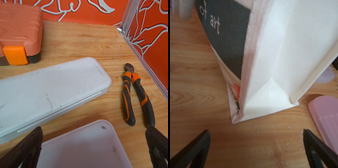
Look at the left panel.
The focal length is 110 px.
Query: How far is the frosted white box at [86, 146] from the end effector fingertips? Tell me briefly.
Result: Right now, the frosted white box at [86, 146] is 59 millimetres from the gripper tips.
